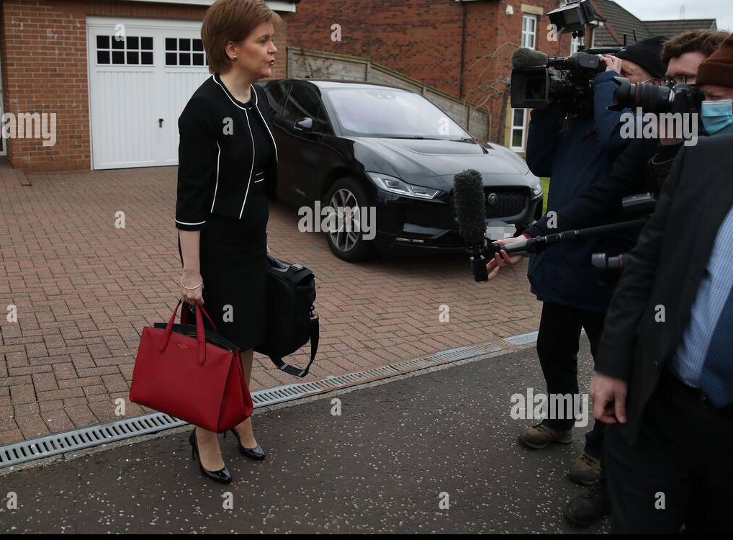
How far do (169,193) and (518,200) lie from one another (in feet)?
19.3

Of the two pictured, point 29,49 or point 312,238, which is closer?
point 312,238

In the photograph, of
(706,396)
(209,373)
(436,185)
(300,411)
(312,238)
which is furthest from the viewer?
(312,238)

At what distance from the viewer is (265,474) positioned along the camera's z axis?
3.69m

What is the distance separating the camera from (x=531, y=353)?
5672 millimetres

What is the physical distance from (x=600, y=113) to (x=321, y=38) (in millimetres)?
23911

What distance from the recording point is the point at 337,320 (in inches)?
239

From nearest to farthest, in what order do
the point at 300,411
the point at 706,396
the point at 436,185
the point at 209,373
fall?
the point at 706,396, the point at 209,373, the point at 300,411, the point at 436,185

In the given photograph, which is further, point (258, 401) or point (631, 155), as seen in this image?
point (258, 401)

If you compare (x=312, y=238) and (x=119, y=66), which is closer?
(x=312, y=238)

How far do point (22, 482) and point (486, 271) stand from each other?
2403mm

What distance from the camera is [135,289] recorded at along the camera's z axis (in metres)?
6.47

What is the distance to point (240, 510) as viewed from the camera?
336 cm

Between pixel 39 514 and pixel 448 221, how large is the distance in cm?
484

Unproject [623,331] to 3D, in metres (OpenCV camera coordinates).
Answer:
(0.82, 0.20, 2.38)

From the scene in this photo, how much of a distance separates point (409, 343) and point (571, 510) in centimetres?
235

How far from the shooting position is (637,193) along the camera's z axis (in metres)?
3.32

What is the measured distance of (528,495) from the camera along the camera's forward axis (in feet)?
12.1

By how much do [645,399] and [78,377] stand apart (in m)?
3.58

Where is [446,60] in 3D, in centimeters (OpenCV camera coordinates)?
(254, -666, 2333)

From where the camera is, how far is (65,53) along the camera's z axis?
40.3ft

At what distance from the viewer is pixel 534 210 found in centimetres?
783

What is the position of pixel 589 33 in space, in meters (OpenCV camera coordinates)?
(1.29, -1.37, 4.28)
